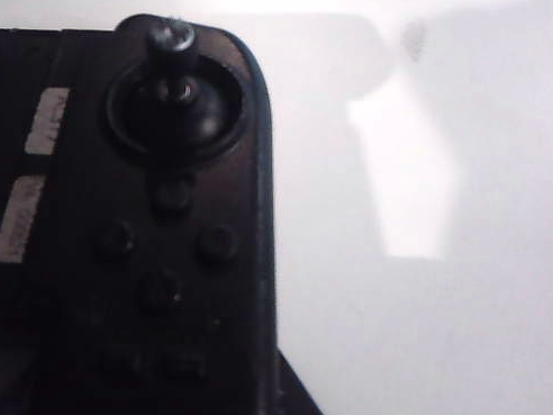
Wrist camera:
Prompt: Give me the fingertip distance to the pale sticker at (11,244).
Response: 3.6 centimeters from the fingertips.

